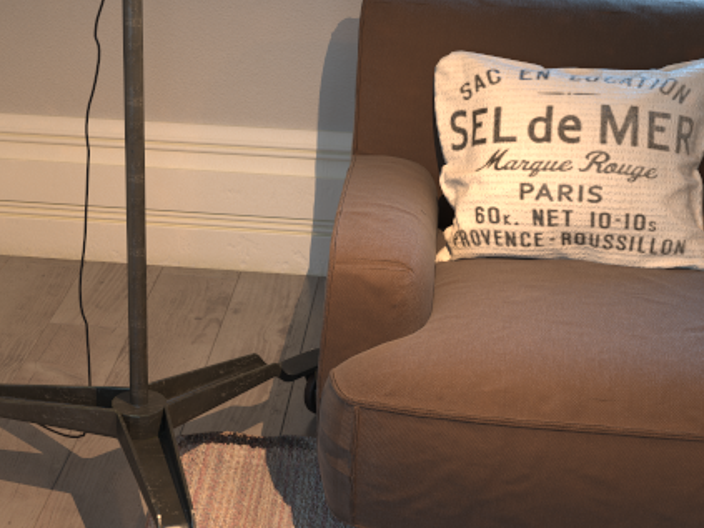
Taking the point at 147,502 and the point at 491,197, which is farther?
the point at 491,197

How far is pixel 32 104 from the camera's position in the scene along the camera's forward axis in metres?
3.48

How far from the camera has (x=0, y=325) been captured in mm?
3252

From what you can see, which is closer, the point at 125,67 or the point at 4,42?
the point at 125,67

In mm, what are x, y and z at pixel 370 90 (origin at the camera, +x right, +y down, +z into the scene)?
(34, -326, 2766)

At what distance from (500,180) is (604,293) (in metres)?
0.27

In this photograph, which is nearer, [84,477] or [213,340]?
[84,477]

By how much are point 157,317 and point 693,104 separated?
4.35ft

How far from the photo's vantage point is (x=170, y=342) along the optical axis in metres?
3.21

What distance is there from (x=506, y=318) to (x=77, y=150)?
1494mm

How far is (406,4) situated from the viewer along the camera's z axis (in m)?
2.73

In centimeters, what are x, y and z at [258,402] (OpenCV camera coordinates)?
(-19, 28, 299)

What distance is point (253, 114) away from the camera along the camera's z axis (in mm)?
3451

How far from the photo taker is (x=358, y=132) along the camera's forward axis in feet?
9.17

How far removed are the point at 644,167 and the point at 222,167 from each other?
4.05 ft

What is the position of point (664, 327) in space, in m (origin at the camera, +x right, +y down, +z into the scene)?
(0.49, 0.10, 2.35)

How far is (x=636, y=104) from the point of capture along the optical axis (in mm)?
2564

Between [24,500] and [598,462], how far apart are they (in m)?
1.04

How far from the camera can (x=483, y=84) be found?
103 inches

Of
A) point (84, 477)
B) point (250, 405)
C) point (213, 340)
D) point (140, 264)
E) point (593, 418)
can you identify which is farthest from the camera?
point (213, 340)

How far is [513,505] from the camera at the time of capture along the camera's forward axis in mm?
2243

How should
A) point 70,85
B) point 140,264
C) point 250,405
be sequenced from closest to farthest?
point 140,264
point 250,405
point 70,85

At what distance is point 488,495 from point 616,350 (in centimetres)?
29
